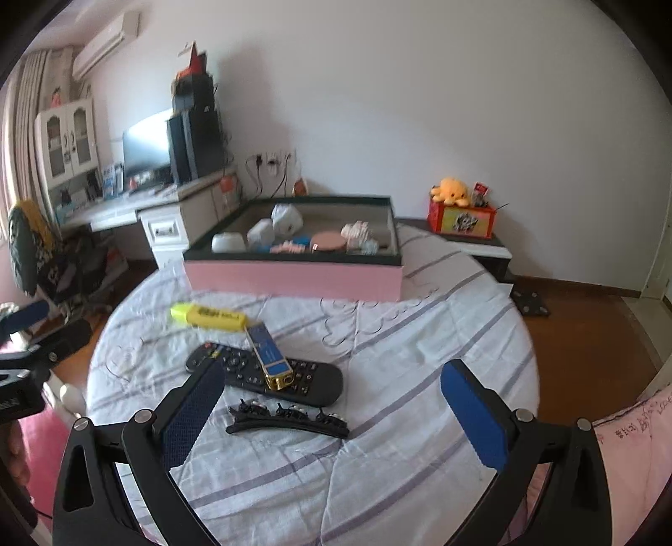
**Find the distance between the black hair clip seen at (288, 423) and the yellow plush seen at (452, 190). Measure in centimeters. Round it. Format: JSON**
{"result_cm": 120}

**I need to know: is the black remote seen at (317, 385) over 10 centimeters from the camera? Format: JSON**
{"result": true}

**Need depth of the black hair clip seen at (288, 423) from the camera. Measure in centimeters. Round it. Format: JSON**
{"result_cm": 17}

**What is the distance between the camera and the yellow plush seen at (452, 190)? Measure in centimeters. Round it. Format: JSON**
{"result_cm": 105}

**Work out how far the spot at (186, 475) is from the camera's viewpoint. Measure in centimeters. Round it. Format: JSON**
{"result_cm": 13}

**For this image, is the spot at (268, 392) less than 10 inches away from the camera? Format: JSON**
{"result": true}

